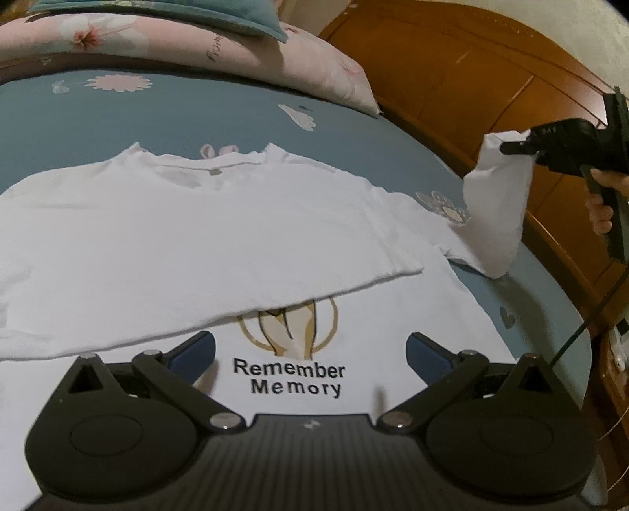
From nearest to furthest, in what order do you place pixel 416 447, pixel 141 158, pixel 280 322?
pixel 416 447, pixel 280 322, pixel 141 158

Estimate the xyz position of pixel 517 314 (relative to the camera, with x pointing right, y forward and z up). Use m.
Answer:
(0.299, 0.350, -0.071)

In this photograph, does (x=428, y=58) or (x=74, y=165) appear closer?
(x=74, y=165)

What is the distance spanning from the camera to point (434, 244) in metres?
0.358

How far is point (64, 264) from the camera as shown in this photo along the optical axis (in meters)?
0.145

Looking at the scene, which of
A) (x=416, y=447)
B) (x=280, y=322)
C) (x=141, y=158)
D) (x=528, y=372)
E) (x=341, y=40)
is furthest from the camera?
(x=341, y=40)

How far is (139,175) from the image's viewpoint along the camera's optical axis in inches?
9.50

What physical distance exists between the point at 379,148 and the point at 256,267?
1.676 ft

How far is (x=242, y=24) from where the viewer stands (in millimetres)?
504

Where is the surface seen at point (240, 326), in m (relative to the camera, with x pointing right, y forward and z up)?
(-0.046, 0.182, -0.038)

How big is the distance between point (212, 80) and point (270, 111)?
0.213 m

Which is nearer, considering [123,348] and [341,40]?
[123,348]

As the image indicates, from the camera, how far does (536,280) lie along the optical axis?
1.612 ft

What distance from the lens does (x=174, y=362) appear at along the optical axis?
101 millimetres

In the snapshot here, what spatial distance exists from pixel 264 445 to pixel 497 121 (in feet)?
3.127

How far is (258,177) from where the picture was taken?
0.314m

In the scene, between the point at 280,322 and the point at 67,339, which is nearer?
the point at 67,339

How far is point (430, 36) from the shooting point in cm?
79.2

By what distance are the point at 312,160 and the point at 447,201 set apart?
32.4cm

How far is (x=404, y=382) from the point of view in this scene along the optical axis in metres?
0.199

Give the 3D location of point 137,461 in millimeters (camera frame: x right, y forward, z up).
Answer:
(-33, 38, -36)

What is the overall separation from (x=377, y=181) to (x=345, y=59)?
652 millimetres
